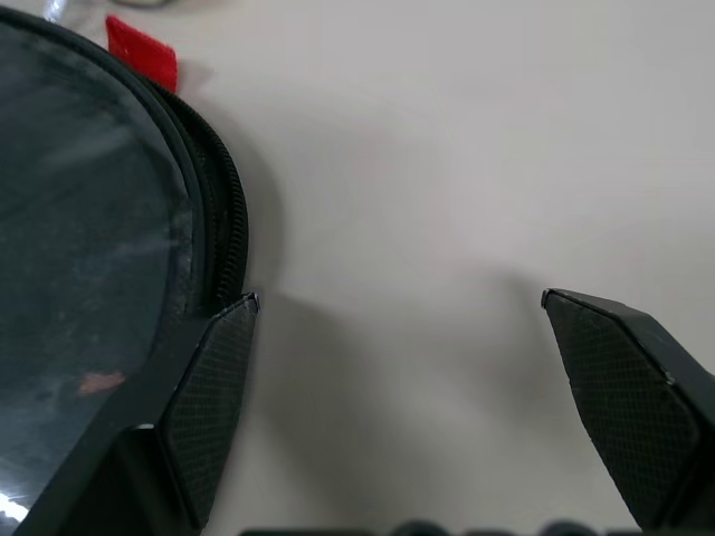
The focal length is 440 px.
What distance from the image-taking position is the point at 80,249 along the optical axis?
4.37 inches

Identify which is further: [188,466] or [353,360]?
[353,360]

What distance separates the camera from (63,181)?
11.8 cm

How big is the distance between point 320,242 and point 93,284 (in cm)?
5.9

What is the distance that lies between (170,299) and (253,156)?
0.058 metres

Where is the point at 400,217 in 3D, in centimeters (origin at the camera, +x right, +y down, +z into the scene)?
(1.5, -1.5, 13.2)

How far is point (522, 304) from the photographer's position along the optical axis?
0.395 ft

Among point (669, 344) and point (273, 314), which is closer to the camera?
point (669, 344)

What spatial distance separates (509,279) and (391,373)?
0.043 meters

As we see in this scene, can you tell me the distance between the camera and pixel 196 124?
0.416 feet

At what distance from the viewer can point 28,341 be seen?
0.113 m

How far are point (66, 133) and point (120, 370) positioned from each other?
70mm

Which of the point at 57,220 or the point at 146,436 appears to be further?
the point at 57,220

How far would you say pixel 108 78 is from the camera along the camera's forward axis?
0.118m

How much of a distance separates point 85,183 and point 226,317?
63mm

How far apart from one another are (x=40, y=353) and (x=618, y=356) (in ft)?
0.425

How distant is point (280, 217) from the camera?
0.130 m

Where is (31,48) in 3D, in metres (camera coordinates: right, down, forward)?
(-0.098, -0.067, 0.134)

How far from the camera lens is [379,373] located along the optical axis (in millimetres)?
113

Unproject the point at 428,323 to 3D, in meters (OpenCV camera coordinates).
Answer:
(0.021, 0.015, 0.118)

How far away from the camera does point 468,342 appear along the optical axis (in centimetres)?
11.6
